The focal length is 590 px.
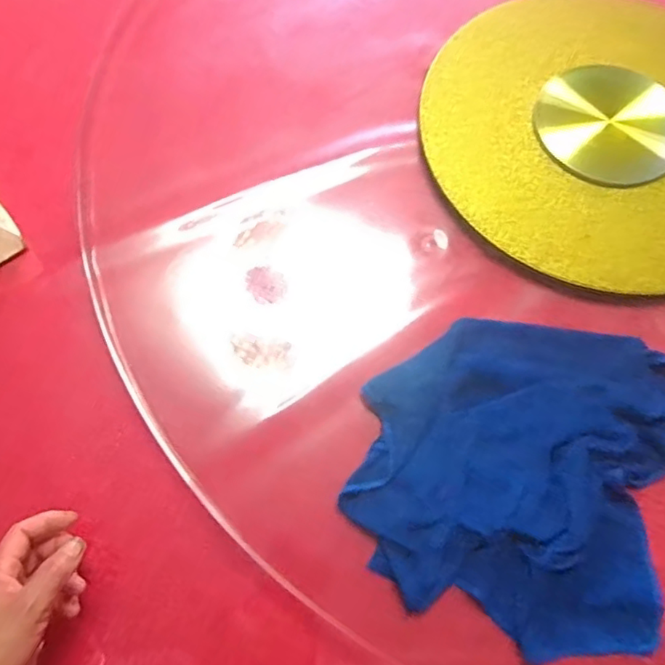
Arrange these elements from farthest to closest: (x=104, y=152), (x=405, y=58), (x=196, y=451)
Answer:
1. (x=405, y=58)
2. (x=104, y=152)
3. (x=196, y=451)

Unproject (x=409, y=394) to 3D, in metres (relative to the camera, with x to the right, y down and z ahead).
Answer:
(0.064, 0.053, 0.529)

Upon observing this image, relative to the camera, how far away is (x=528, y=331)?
55.4cm

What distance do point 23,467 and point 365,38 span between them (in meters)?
0.586

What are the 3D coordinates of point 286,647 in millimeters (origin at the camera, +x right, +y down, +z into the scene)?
(-39, 250, 474)

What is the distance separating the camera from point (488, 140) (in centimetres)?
62.1

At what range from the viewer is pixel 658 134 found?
613mm

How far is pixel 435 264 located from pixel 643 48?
0.346 metres

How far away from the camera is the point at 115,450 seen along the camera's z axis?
50.6 centimetres

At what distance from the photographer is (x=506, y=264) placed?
0.588m

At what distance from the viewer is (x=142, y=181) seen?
23.73 inches

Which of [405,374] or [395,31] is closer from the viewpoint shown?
[405,374]

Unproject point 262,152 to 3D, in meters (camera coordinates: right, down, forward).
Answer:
(-0.079, -0.196, 0.624)

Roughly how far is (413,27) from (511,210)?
26.0 centimetres

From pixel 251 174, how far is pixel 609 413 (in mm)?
404

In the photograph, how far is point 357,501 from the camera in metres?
0.494

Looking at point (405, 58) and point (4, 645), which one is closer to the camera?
point (4, 645)

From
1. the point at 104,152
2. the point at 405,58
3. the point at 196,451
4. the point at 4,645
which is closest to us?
the point at 4,645

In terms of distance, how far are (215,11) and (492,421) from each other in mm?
547

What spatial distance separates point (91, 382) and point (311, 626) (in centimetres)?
28.2

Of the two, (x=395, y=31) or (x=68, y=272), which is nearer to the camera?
(x=68, y=272)

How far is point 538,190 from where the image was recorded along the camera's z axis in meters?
0.608

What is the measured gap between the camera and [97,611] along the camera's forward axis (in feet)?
1.514
